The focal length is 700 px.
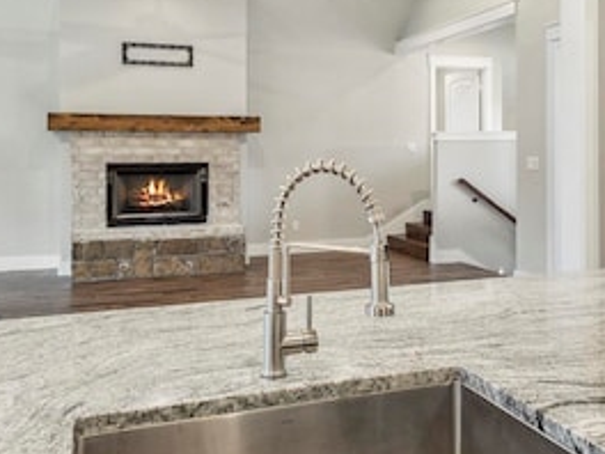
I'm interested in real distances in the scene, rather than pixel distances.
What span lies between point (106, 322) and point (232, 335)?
1.13 ft

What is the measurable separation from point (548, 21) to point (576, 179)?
1.84m

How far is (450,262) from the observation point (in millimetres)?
7584

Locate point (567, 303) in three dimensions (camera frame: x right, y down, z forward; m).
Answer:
(0.69, 0.20, 1.78)

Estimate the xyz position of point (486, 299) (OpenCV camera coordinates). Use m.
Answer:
(0.49, 0.19, 1.84)

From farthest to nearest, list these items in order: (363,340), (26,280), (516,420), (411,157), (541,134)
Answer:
1. (411,157)
2. (26,280)
3. (541,134)
4. (363,340)
5. (516,420)

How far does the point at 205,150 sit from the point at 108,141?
960 mm

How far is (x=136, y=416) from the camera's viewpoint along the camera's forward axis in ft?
3.74

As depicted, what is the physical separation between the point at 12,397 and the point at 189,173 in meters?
6.48

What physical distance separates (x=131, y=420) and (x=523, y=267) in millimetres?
5097

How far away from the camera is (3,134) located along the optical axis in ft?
25.1

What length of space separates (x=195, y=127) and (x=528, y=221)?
3566 mm

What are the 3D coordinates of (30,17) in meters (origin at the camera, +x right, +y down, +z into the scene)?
(-2.76, -2.17, 7.43)

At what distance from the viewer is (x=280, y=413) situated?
48.6 inches

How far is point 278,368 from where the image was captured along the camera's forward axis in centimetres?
125

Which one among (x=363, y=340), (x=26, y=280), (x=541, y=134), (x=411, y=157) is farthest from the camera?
(x=411, y=157)

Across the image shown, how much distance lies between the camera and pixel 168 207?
297 inches

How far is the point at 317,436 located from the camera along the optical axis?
127cm

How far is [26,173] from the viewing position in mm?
7766

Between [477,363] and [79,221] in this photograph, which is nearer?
[477,363]

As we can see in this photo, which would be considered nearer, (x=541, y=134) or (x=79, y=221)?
(x=541, y=134)

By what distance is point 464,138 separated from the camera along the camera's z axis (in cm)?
728

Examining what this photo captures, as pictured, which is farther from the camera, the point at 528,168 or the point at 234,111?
the point at 234,111
